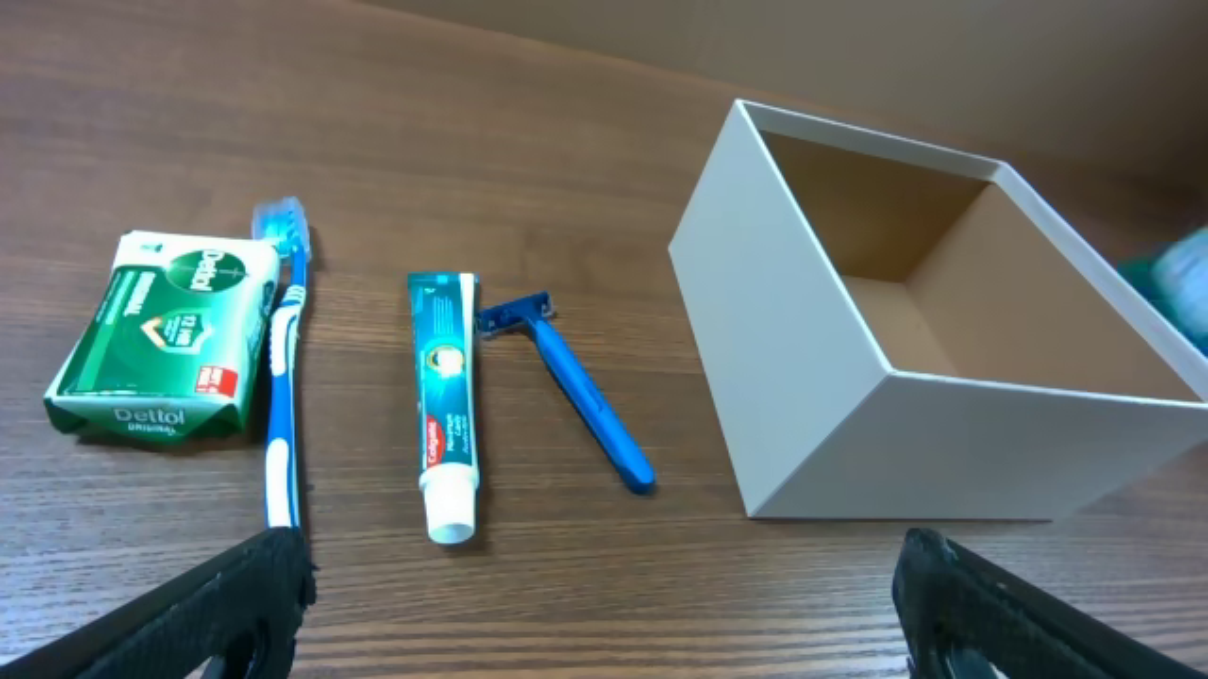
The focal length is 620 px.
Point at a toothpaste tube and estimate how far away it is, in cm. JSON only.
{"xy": [442, 295], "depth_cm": 28.8}
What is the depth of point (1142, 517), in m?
0.34
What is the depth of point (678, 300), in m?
0.35
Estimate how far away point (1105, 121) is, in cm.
71.0
